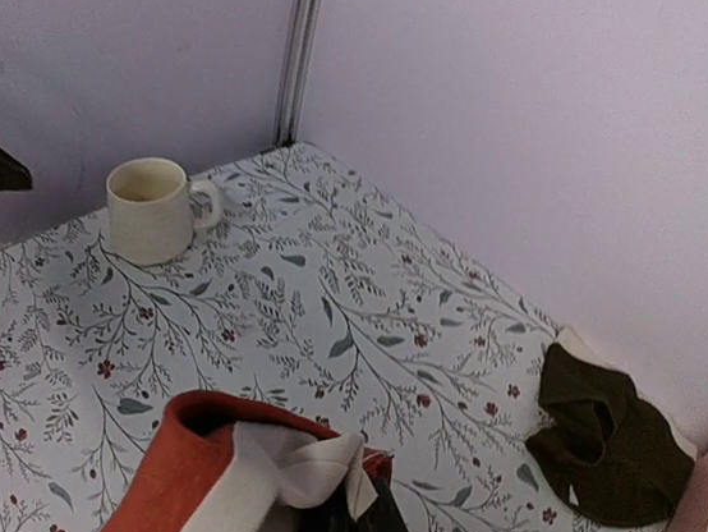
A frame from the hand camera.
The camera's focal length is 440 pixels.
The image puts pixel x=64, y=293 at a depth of 397 mm.
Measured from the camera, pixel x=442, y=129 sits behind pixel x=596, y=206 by 107 mm.
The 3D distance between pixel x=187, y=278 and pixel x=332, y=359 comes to 183 mm.
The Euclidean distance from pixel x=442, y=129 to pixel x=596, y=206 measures 219 mm.
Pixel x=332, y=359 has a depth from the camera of 422 mm.
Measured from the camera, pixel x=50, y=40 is 369 mm away.
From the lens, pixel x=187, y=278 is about 453 mm away.
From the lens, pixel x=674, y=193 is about 365 mm away.
